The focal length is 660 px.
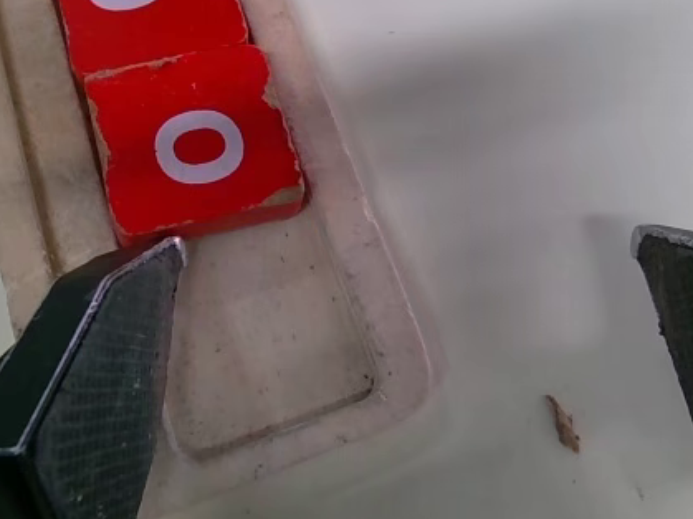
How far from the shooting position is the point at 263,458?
10.4 centimetres

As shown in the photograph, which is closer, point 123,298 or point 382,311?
point 123,298

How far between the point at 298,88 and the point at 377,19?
0.026 m

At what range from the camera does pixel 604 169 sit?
0.130 meters

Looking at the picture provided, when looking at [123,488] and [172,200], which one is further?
[172,200]

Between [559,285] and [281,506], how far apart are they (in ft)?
0.205

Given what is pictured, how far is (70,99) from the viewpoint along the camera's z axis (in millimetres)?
115

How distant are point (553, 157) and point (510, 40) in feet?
0.091

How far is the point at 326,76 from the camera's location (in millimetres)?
128

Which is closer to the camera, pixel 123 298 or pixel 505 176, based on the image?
pixel 123 298

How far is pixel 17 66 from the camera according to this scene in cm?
11.5

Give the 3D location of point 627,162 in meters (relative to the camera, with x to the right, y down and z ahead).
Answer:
(0.057, -0.020, 0.131)

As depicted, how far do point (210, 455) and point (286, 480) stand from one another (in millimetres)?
13

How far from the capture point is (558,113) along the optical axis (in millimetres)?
133

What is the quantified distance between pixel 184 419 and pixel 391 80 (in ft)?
0.246

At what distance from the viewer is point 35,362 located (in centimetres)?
6.5

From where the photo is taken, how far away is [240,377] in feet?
0.352

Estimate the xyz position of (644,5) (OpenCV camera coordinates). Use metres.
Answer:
(0.067, -0.057, 0.144)

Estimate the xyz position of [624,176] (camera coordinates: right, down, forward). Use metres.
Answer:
(0.055, -0.017, 0.130)

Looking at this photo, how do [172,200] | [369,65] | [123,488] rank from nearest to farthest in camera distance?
[123,488] < [172,200] < [369,65]

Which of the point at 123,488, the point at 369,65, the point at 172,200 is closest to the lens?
the point at 123,488

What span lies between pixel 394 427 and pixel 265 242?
38mm

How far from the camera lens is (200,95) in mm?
109
